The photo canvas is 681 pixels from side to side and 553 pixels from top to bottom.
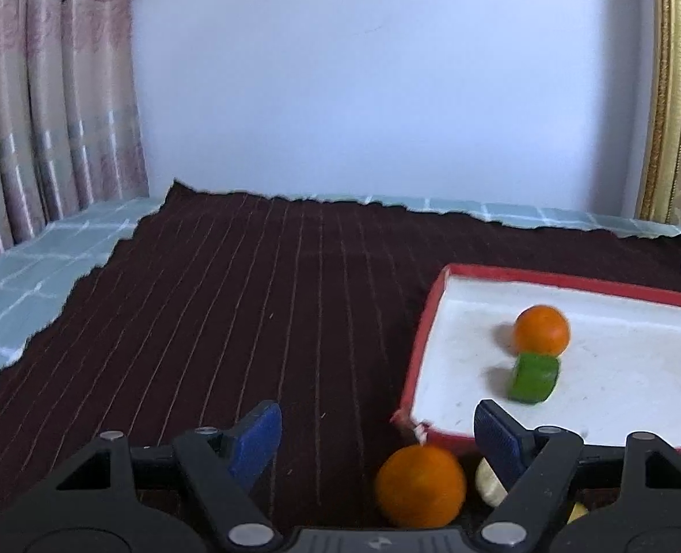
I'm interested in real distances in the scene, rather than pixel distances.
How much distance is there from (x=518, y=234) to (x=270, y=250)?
313mm

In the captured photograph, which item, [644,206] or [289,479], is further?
[644,206]

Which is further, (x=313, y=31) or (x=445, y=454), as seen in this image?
(x=313, y=31)

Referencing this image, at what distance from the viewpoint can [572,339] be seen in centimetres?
31.5

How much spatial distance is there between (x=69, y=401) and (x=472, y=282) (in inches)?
13.52

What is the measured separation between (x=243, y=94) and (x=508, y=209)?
674 millimetres

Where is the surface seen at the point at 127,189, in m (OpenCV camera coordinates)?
(-0.619, -0.259, 1.127)

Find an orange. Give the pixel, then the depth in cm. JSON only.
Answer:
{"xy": [420, 486], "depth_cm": 17.8}

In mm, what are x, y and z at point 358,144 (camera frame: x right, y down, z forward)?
(36, -294, 928)

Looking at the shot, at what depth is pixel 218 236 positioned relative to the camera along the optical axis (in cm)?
54.2

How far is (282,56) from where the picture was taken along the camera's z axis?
0.888 m

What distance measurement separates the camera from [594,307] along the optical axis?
0.338 meters

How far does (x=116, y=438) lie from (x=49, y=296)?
0.447 m

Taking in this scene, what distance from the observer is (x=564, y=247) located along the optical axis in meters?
0.488

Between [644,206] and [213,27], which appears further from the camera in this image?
[213,27]

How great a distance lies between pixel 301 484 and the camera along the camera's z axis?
21.3cm

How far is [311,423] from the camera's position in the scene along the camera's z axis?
0.838ft

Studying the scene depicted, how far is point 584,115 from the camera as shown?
2.438ft
